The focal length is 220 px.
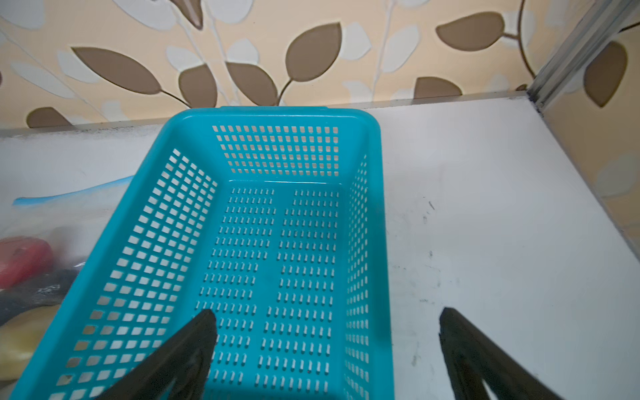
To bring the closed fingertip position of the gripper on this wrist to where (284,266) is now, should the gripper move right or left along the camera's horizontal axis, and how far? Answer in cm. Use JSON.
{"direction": "left", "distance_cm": 5.5}

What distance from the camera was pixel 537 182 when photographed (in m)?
0.327

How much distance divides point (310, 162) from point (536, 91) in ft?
1.513

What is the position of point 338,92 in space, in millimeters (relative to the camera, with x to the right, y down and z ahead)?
(20, -184, 436)

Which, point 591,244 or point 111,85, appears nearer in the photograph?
point 591,244

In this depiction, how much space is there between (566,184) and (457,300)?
0.792 ft

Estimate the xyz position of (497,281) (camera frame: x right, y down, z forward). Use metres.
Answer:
(0.202, 0.097, 0.268)

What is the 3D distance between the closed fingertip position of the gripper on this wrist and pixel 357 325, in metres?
0.129

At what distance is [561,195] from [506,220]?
0.094 m

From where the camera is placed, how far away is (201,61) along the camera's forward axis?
0.379 meters

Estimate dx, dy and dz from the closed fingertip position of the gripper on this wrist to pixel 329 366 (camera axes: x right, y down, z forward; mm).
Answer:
(2, 119, 141)

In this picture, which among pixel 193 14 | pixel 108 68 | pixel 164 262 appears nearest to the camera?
pixel 164 262

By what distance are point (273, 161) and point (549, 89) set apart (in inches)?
20.21

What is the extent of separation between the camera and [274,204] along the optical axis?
1.088 ft

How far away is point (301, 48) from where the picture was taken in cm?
36.9

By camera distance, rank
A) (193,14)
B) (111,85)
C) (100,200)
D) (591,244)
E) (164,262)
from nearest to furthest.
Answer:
(164,262) < (591,244) < (193,14) < (100,200) < (111,85)

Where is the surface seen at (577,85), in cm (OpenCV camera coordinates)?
(43.3, -17.7, 38.9)

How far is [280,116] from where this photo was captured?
0.900 ft

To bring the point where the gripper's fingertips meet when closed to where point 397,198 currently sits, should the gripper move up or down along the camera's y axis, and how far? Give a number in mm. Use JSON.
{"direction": "up", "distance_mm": 45}

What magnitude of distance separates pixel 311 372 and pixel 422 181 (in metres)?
0.272

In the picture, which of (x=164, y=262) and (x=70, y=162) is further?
(x=70, y=162)

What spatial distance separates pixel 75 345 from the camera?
0.191 meters

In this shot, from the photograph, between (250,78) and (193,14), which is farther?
(250,78)

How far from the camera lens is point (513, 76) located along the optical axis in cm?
41.9

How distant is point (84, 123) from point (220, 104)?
306mm

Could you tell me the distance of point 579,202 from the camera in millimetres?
309

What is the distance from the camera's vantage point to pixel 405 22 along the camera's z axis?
343mm
